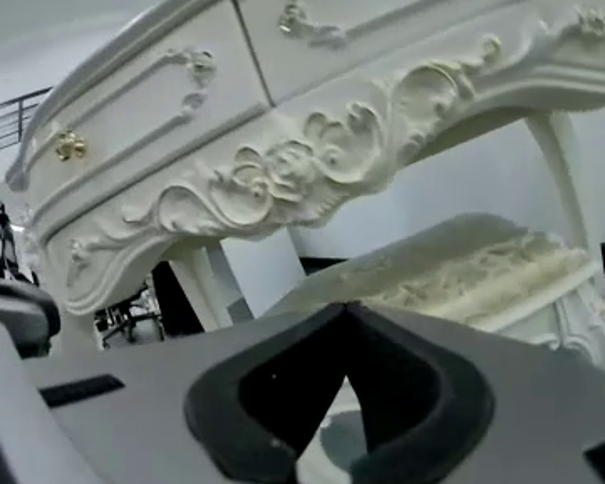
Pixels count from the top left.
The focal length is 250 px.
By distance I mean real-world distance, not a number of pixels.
- How far is it from the spot at (253, 47) over to the spot at (156, 32)?
- Roughly 4.3 in.
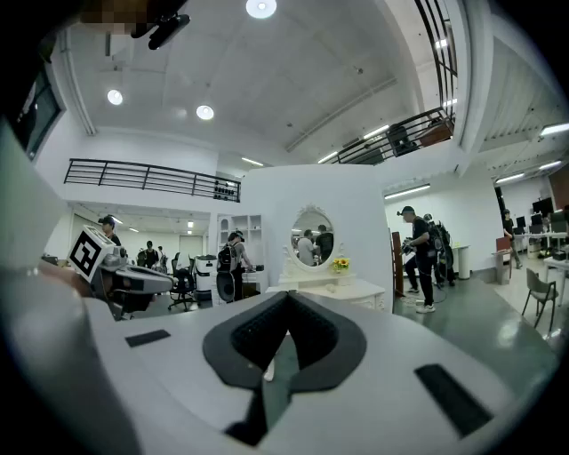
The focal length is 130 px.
- How far is it from the spot at (313, 135) over to the spot at (323, 174)?
- Roughly 177.1 in.
